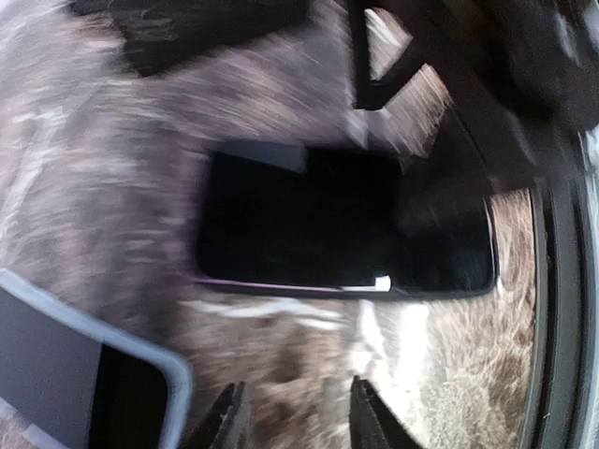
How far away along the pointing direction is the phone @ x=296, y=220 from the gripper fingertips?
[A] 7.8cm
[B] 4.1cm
A
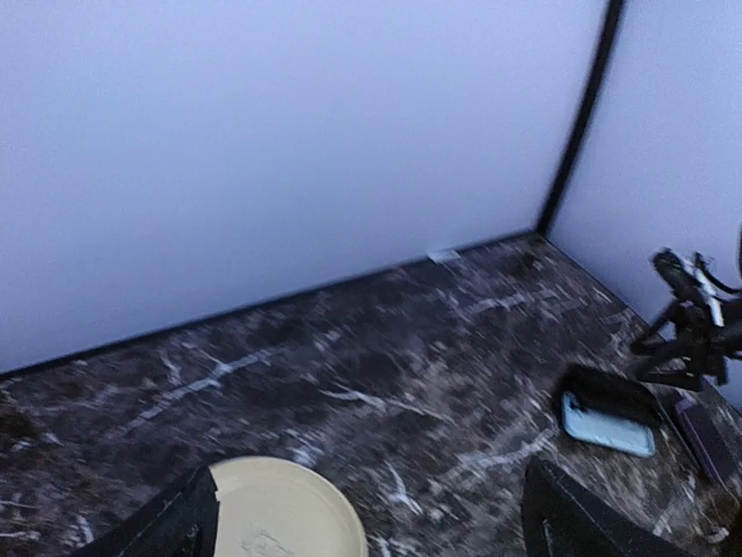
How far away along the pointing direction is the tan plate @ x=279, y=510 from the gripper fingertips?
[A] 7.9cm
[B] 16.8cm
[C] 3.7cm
B
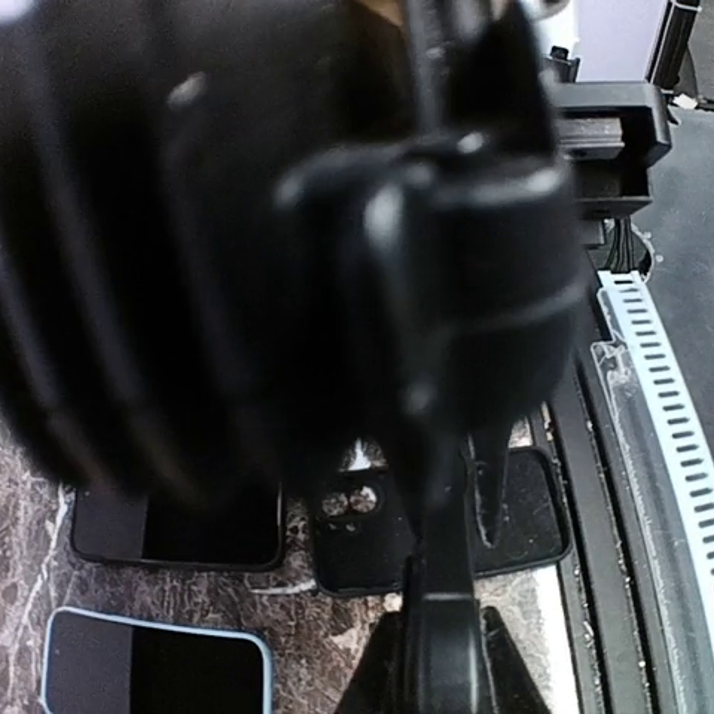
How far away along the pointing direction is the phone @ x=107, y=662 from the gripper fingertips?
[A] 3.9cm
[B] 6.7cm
B
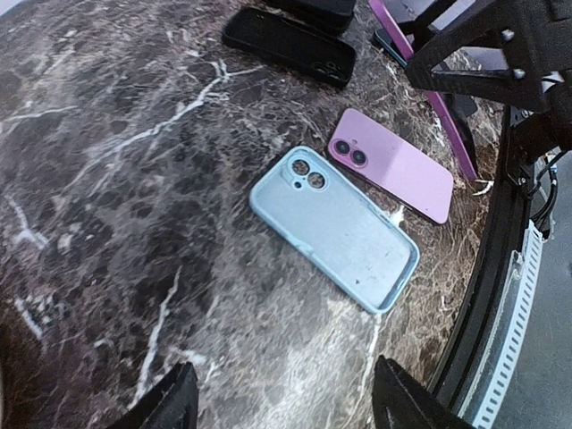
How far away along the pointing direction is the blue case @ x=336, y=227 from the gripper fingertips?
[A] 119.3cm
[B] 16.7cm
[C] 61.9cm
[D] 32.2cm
B
